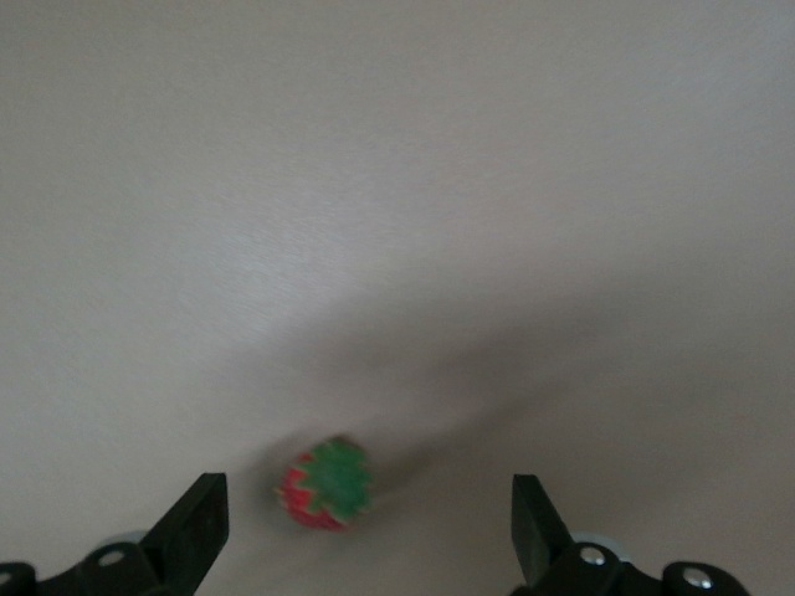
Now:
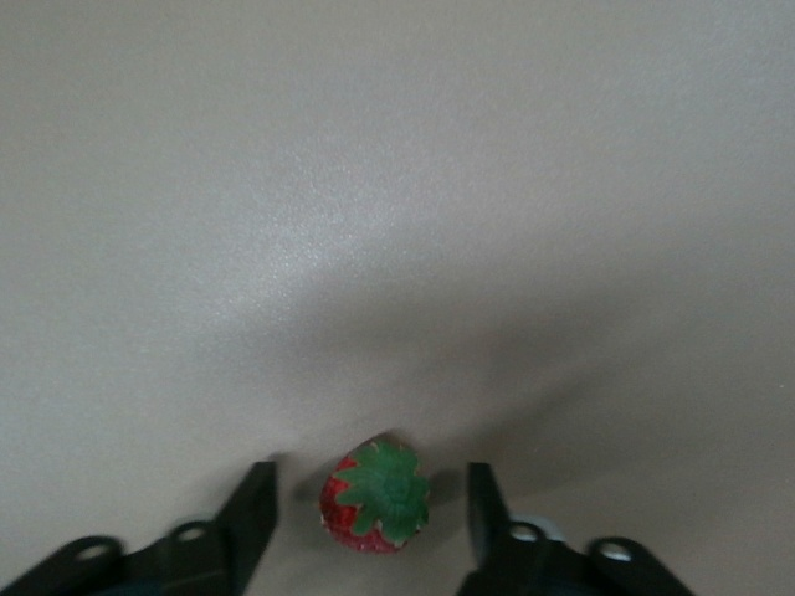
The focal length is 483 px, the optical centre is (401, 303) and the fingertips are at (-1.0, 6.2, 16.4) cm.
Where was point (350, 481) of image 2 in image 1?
[307, 471]
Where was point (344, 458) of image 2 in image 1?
[304, 453]
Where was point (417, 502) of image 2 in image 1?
[359, 490]
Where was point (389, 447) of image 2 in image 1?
[341, 446]
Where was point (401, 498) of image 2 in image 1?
[347, 486]
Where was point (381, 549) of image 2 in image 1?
[332, 527]
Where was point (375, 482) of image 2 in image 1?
[327, 472]
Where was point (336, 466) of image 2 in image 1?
[296, 459]
